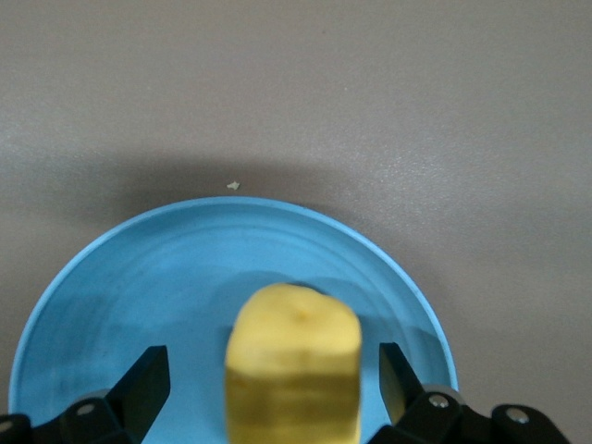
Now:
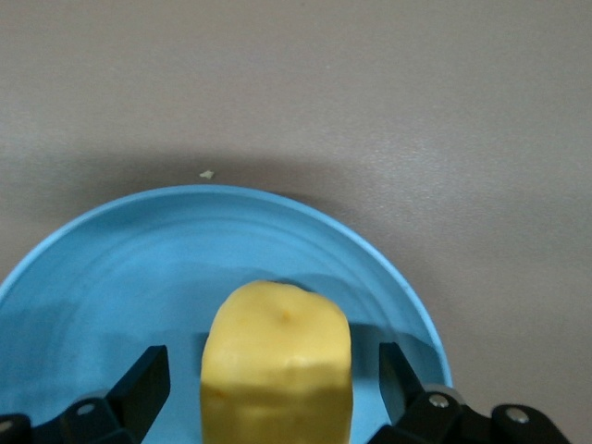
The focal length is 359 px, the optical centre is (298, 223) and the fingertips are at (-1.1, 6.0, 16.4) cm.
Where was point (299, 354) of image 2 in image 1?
[312, 349]
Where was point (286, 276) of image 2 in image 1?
[304, 279]
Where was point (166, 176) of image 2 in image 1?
[196, 186]
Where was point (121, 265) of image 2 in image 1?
[153, 268]
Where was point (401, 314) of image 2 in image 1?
[410, 315]
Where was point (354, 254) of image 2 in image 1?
[368, 261]
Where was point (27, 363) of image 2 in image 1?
[66, 352]
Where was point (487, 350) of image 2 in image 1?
[488, 350]
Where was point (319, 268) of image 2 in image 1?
[335, 273]
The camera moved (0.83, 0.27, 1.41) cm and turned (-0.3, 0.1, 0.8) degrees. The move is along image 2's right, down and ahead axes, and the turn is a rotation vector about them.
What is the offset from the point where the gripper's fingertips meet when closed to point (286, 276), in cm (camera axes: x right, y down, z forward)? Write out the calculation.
Match in image 1: (304, 279)
Lens distortion: small
Corrected for the turn = (304, 279) rotated by (0.3, -0.1, -0.8) degrees = (304, 277)
Shift in x = 304 - 286 = 18 px
Pixels from centre = 304 - 298 = 6 px
Depth = (focal length · move right - pixels from centre · move ahead) / shift = (359 · 0.83 - 6 · 1.41) / 18 = (297.97 - 8.46) / 18 = 289.51 / 18 = 16.1 cm
Right of the camera = (x - centre x) · depth / focal length = (286 - 298) · 16.1 / 359 = -0.5 cm
Down from the camera = (y - centre y) · depth / focal length = (276 - 223) · 16.1 / 359 = 2.4 cm
From the fingertips = (right, down, depth) - fingertips = (-0.5, 2.4, 16.1) - (-1.1, 6.0, 16.4) = (0.6, -3.6, -0.3) cm
Between the fingers? no
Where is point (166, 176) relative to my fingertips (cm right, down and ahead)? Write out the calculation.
Match in image 1: (196, 186)
Lens distortion: small
Corrected for the turn = (196, 186) rotated by (0.3, -0.1, -0.8) degrees = (195, 186)
Shift in x = 195 - 166 = 29 px
Pixels from centre = 195 - 298 = -103 px
Depth = (focal length · move right - pixels from centre · move ahead) / shift = (359 · 0.83 - (-103) · 1.41) / 29 = (297.97 - (-145.23)) / 29 = 443.2 / 29 = 15.3 cm
Right of the camera = (x - centre x) · depth / focal length = (166 - 298) · 15.3 / 359 = -5.6 cm
Down from the camera = (y - centre y) · depth / focal length = (176 - 223) · 15.3 / 359 = -2.0 cm
From the fingertips = (right, down, depth) - fingertips = (-5.6, -2.0, 15.3) - (-1.1, 6.0, 16.4) = (-4.5, -8.0, -1.1) cm
Between the fingers? no
